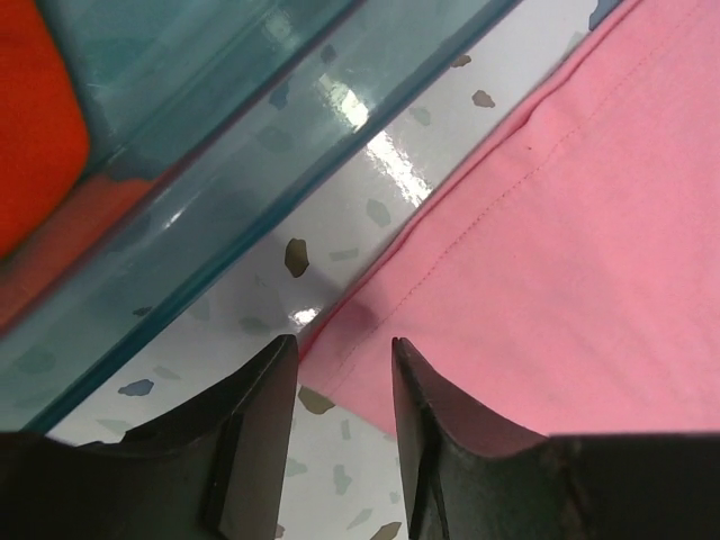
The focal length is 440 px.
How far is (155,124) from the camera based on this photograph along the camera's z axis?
0.12m

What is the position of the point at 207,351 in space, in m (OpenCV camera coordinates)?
(-0.056, 0.027, 0.152)

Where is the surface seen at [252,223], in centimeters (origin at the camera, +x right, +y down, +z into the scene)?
(-3.7, -1.6, 14.1)

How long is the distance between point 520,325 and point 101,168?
164 millimetres

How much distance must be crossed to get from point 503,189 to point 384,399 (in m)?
0.10

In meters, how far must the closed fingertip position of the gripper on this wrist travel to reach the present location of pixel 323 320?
0.02

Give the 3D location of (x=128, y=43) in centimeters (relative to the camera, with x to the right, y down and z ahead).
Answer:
(-6.3, -6.0, 11.4)

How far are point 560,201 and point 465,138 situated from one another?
0.05 m

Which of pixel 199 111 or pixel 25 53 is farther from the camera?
pixel 199 111

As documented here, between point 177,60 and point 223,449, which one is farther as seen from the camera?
point 177,60

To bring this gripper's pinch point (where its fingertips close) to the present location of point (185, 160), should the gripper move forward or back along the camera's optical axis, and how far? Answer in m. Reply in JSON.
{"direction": "back", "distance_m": 0.020}

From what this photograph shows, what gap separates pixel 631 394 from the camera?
22.9cm

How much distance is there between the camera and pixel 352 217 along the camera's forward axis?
14.9 cm

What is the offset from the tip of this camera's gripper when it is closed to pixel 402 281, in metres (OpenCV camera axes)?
(0.021, -0.021, 0.016)

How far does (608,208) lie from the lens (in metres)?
0.18

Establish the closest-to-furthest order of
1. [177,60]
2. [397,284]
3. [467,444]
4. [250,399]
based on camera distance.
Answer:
[467,444]
[250,399]
[177,60]
[397,284]

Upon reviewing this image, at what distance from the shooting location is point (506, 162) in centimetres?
15.8

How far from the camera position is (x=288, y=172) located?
0.14 metres

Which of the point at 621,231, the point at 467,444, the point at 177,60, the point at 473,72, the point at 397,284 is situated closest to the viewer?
the point at 467,444

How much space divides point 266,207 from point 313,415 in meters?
0.09

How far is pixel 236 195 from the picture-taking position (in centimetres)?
13.6

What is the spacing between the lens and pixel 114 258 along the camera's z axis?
0.434 ft

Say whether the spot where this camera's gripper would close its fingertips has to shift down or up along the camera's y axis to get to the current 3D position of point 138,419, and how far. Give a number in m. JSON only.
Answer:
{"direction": "down", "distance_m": 0.027}

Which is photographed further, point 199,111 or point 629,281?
point 629,281

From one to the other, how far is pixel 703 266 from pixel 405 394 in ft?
0.61

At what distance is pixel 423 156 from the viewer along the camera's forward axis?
0.487 ft
